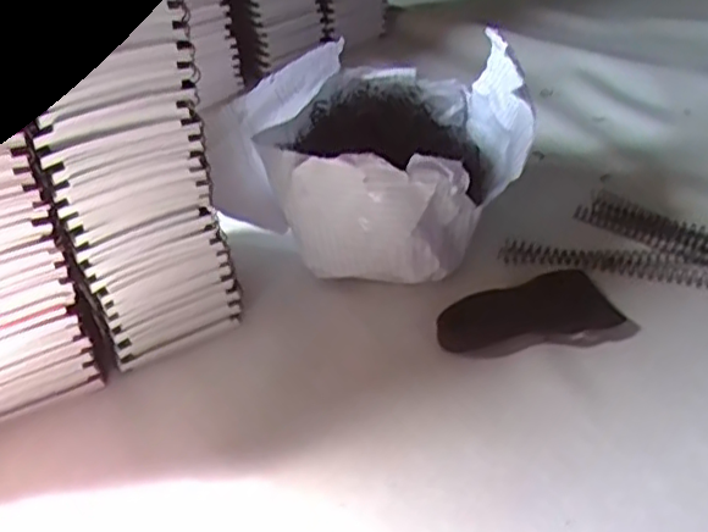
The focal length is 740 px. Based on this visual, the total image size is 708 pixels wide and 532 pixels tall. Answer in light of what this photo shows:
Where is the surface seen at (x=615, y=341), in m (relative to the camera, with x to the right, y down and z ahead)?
(0.170, 0.049, 0.484)

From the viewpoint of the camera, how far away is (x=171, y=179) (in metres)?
0.460

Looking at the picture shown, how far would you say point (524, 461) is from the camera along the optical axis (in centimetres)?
41.7

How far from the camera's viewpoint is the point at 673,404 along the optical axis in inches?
17.02

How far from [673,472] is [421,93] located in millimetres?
367

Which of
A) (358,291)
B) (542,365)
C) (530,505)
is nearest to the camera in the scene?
(530,505)

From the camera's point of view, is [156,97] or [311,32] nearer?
[156,97]

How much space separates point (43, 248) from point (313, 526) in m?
0.222

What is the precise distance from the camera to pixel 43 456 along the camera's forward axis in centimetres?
46.8

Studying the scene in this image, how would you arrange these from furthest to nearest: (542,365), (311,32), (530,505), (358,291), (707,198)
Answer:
(311,32)
(707,198)
(358,291)
(542,365)
(530,505)

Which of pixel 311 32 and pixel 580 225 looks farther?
pixel 311 32

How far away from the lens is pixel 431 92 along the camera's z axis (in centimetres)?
63.4

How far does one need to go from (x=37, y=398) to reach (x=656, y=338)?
0.403 metres

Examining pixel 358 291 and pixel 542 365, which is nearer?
pixel 542 365

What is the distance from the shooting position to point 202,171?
46.3 centimetres

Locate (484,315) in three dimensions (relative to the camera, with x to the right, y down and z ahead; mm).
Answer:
(86, 33, 494)

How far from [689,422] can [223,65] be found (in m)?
0.596

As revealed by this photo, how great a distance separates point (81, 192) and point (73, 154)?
0.090 feet

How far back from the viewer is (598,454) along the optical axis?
41.9cm

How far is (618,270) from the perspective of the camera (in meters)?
0.539

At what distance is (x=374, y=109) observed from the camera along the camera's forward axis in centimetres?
56.7

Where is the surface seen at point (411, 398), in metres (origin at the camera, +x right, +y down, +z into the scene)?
(0.037, 0.085, 0.475)

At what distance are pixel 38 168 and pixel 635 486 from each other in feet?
1.213
